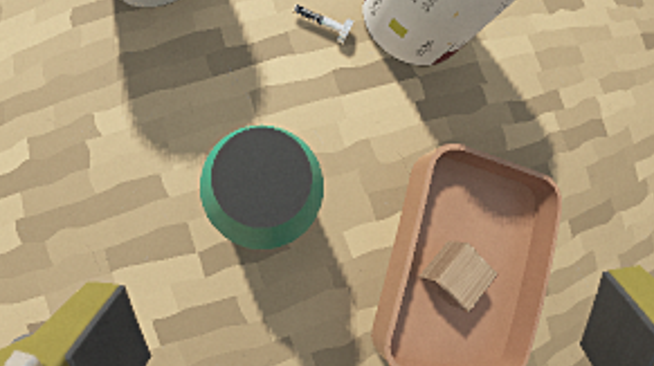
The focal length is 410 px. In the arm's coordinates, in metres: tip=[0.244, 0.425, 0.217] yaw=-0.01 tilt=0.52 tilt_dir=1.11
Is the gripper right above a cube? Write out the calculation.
Cube: at (459, 275)
Going straight down, the gripper lands at: (302, 268)
Error right in the picture ≈ 0.075 m
Error up in the picture ≈ -0.005 m
Picture right, in the arm's axes = (cos(yaw), sin(yaw)) = (cos(-0.01), sin(-0.01)) = (1.000, -0.010)
Picture up, in the arm's axes = (-sin(yaw), cos(yaw)) = (0.010, 1.000)
Move = error right × picture right + error up × picture up = 0.075 × (1.000, -0.010) + (-0.005) × (0.010, 1.000) = (0.075, -0.006) m
New position = tip + move = (0.244, 0.425) + (0.075, -0.006) = (0.319, 0.419) m
Distance to move = √(0.075² + (-0.006)²) = 0.075 m
Lined up (within 0.02 m)? 0.075 ≥ 0.02, so no
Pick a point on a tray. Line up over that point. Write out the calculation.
Tray: at (502, 232)
Going straight down, the gripper lands at: (302, 268)
Error right in the picture ≈ 0.118 m
Error up in the picture ≈ 0.013 m
Picture right, in the arm's axes = (cos(yaw), sin(yaw)) = (cos(-0.01), sin(-0.01)) = (1.000, -0.010)
Picture up, in the arm's axes = (-sin(yaw), cos(yaw)) = (0.010, 1.000)
Move = error right × picture right + error up × picture up = 0.118 × (1.000, -0.010) + 0.013 × (0.010, 1.000) = (0.118, 0.012) m
New position = tip + move = (0.244, 0.425) + (0.118, 0.012) = (0.362, 0.437) m
Distance to move = √(0.118² + 0.012²) = 0.119 m
Lined up to begin with (within 0.02 m)? 0.119 ≥ 0.02, so no
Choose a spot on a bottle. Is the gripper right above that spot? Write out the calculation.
Bottle: at (261, 187)
Going straight down, the gripper lands at: (302, 268)
Error right in the picture ≈ -0.020 m
Error up in the picture ≈ 0.034 m
Picture right, in the arm's axes = (cos(yaw), sin(yaw)) = (cos(-0.01), sin(-0.01)) = (1.000, -0.010)
Picture up, in the arm's axes = (-sin(yaw), cos(yaw)) = (0.010, 1.000)
Move = error right × picture right + error up × picture up = -0.020 × (1.000, -0.010) + 0.034 × (0.010, 1.000) = (-0.020, 0.034) m
New position = tip + move = (0.244, 0.425) + (-0.020, 0.034) = (0.224, 0.459) m
Distance to move = √((-0.020)² + 0.034²) = 0.039 m
Lined up (within 0.02 m)? 0.039 ≥ 0.02, so no
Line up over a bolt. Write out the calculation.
Bolt: at (324, 23)
Going straight down, the gripper lands at: (302, 268)
Error right in the picture ≈ 0.014 m
Error up in the picture ≈ 0.134 m
Picture right, in the arm's axes = (cos(yaw), sin(yaw)) = (cos(-0.01), sin(-0.01)) = (1.000, -0.010)
Picture up, in the arm's axes = (-sin(yaw), cos(yaw)) = (0.010, 1.000)
Move = error right × picture right + error up × picture up = 0.014 × (1.000, -0.010) + 0.134 × (0.010, 1.000) = (0.015, 0.134) m
New position = tip + move = (0.244, 0.425) + (0.015, 0.134) = (0.259, 0.559) m
Distance to move = √(0.015² + 0.134²) = 0.135 m
Lined up to begin with (within 0.02 m)? 0.135 ≥ 0.02, so no
